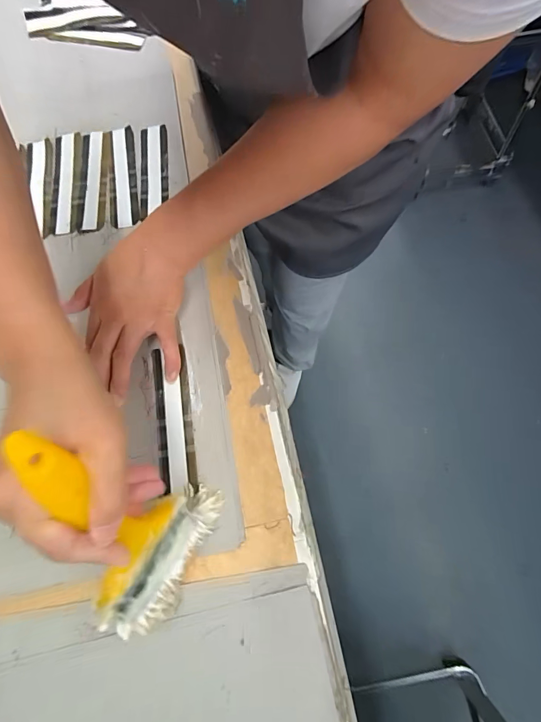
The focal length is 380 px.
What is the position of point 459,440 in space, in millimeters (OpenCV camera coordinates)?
(710, 299, 1421)

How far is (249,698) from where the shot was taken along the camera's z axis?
269mm

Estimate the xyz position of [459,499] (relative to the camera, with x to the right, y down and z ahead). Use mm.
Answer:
(678, 497, 1360)

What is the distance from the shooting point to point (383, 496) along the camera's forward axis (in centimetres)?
149.8

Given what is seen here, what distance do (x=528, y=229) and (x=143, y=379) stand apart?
151.7cm

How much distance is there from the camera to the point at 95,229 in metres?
0.410

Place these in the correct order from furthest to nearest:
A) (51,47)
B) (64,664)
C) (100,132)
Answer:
(51,47) → (100,132) → (64,664)

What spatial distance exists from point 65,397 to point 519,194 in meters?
1.643

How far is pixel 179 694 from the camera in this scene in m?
0.276

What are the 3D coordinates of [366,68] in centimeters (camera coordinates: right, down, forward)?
(6.0, -18.2, 23.7)

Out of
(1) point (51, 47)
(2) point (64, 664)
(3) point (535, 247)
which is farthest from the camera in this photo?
(3) point (535, 247)

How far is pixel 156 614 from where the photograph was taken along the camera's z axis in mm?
265

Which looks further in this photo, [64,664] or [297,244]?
[297,244]

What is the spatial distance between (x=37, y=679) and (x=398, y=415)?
1.498 metres

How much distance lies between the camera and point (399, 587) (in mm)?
1232

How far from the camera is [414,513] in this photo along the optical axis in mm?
1422

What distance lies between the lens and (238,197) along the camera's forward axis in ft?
0.988

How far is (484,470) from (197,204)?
4.714 ft

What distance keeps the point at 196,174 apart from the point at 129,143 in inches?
3.68

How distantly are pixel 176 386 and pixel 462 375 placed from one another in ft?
4.562

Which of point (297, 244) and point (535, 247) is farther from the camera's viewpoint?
point (535, 247)

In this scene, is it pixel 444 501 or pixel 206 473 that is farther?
pixel 444 501

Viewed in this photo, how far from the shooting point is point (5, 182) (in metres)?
0.233
